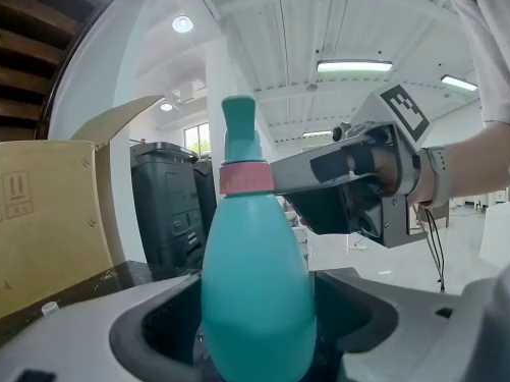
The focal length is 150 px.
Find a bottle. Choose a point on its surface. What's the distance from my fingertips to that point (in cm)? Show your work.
Where the fingertips would meet: at (265, 271), depth ≈ 11.0 cm
Bottle: at (259, 324), depth ≈ 7.8 cm
Ahead = object depth - fingertip depth = 7.8 - 11.0 = -3.2 cm
Right of the fingertips ≈ -0.6 cm
Down from the fingertips ≈ 2.2 cm
Distance = sqrt(ahead^2 + right^2 + down^2) = sqrt((-3.2)^2 + (-0.6)^2 + 2.2^2) = 3.9 cm
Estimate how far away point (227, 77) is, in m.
1.152
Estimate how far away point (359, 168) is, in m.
0.109
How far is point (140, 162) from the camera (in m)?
0.710
